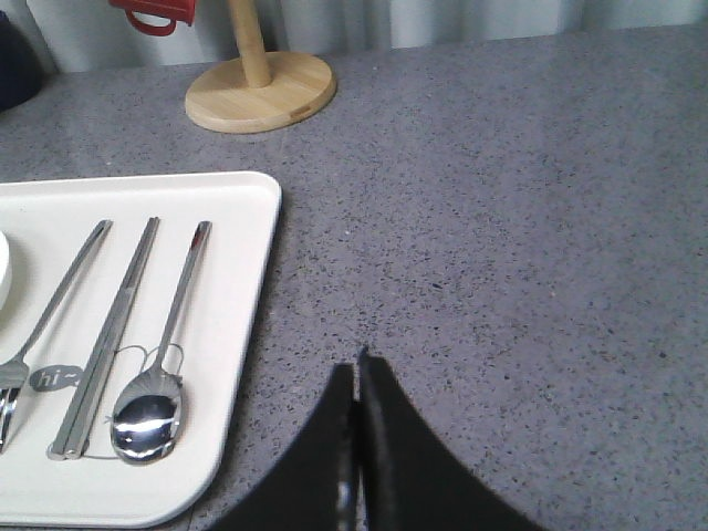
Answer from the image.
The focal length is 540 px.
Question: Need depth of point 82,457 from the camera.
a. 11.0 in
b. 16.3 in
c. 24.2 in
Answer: a

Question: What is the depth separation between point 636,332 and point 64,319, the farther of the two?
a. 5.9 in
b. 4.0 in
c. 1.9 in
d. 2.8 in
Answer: c

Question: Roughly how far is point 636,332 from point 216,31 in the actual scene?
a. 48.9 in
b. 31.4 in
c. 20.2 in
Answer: c

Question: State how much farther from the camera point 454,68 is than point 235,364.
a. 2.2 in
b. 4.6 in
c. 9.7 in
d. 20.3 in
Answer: c

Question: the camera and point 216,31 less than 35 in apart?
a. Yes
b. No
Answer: a

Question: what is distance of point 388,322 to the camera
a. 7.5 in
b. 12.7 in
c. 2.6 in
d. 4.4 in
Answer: b

